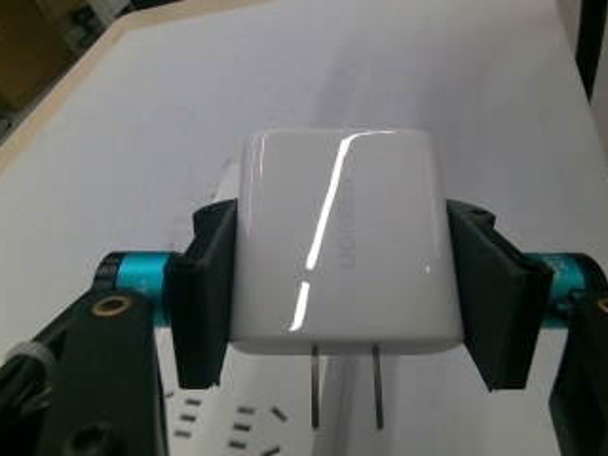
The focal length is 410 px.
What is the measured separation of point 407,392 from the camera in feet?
0.603

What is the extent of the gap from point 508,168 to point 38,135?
44.9 cm

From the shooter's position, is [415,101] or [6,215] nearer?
[415,101]

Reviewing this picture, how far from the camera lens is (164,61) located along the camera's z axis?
0.460m

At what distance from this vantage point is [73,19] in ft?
7.818

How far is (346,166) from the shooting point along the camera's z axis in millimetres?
99

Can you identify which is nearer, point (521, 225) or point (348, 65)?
point (521, 225)

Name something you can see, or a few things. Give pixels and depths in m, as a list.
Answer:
- white charger (341, 244): 0.093 m

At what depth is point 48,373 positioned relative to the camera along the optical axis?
0.226ft

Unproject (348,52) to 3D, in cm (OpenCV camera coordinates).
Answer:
(4.0, -15.8, 36.9)

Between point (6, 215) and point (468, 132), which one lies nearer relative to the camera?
point (468, 132)

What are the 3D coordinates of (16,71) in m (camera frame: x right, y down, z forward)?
(-1.526, -0.832, 2.163)

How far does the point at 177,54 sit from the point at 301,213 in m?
0.438

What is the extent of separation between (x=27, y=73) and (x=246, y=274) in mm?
2727

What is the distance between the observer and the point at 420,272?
0.290 feet

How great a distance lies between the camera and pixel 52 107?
469mm

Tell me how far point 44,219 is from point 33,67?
244.6 centimetres

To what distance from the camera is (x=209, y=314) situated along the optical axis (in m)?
0.078
